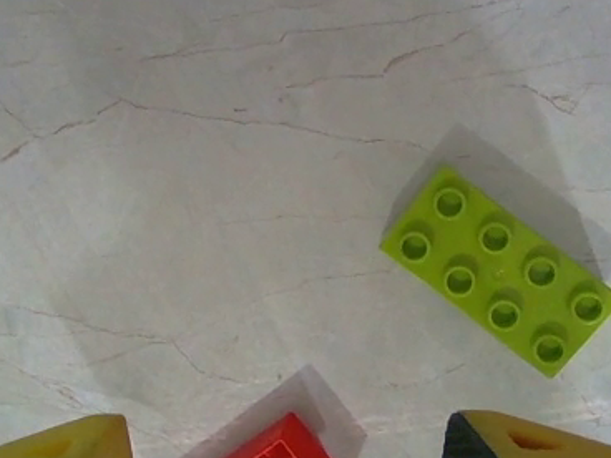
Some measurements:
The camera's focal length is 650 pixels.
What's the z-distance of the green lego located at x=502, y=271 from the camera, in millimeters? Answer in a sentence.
The green lego located at x=502, y=271 has a depth from the camera of 192 millimeters.
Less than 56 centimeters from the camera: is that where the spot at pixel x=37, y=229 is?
Yep
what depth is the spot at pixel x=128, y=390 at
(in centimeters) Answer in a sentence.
In this image, the depth of the spot at pixel x=128, y=390 is roughly 23.9 centimeters.
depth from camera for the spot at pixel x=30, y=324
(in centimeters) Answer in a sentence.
From the lens, the spot at pixel x=30, y=324 is about 24.1 centimeters away.
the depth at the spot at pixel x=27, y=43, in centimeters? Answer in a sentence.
The spot at pixel x=27, y=43 lies at roughly 22.4 centimeters from the camera.
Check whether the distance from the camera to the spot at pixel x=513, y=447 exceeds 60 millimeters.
Yep
